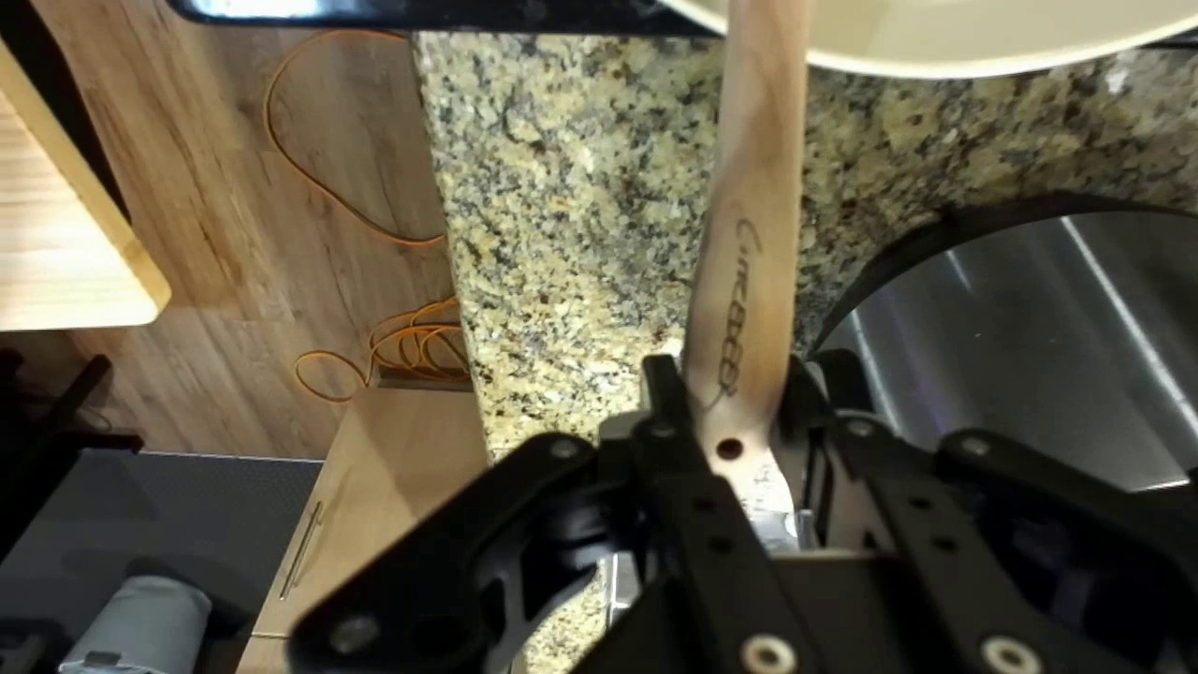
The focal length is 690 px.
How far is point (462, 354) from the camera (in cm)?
172.8
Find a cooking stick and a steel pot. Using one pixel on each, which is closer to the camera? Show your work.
Cooking stick: at (749, 272), depth ≈ 14.6 cm
Steel pot: at (1020, 329), depth ≈ 27.2 cm
Comparison: 14.6 < 27.2
Closer: cooking stick
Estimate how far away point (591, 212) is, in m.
0.368
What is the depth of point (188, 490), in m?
2.262
